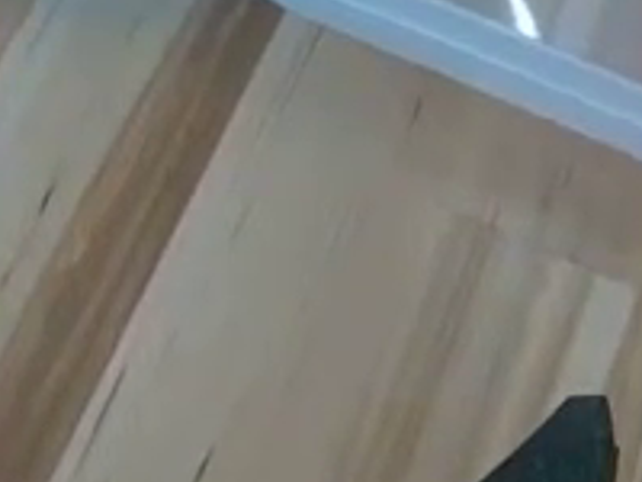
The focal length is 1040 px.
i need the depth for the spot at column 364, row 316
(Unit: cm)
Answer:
Approximately 20.6 centimetres.
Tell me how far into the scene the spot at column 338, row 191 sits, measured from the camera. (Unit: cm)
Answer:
Approximately 21.2 centimetres.
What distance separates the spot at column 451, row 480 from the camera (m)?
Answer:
Approximately 0.197 metres.
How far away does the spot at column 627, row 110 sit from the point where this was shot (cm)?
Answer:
Approximately 18.0 centimetres.
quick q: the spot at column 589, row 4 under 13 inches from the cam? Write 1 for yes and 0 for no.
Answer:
1
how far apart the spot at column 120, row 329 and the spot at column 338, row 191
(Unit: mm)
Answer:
Approximately 48 millimetres.
